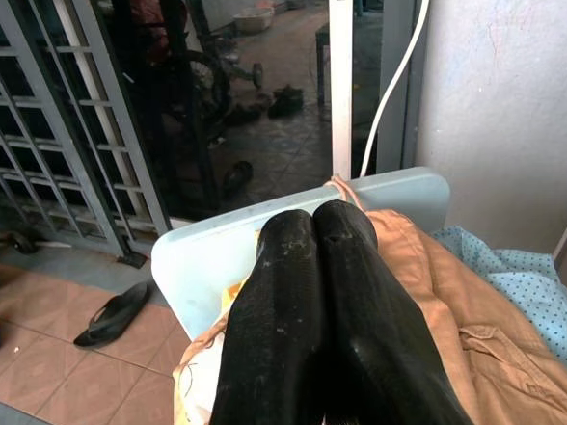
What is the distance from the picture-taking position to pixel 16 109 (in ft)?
3.54

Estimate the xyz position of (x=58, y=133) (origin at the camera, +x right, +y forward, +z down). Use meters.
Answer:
(-0.604, 1.055, -0.213)

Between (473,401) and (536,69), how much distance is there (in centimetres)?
64.7

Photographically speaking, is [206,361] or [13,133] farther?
[13,133]

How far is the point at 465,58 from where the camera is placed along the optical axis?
2.288ft

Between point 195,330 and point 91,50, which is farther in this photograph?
point 91,50

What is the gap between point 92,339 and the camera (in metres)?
1.05

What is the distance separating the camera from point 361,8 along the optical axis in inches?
30.74

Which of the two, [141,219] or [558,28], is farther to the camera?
[141,219]

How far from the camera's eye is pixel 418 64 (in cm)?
69.8

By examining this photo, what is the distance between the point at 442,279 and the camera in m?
0.33

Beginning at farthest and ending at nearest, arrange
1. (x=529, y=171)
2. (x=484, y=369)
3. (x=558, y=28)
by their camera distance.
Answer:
(x=529, y=171), (x=558, y=28), (x=484, y=369)

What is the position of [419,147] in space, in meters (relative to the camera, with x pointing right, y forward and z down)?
(0.288, 0.822, -0.136)

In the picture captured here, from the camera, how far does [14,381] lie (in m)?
1.00

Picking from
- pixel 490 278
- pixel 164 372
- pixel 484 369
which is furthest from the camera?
pixel 164 372

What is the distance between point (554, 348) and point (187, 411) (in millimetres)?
286

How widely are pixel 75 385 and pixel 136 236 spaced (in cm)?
45.8

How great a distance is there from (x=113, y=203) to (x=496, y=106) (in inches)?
41.97

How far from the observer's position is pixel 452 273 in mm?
335

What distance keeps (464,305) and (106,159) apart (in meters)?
1.08

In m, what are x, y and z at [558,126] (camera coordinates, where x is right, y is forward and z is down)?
(0.508, 0.712, -0.158)

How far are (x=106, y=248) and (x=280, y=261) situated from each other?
134.2cm

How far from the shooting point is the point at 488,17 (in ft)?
2.13
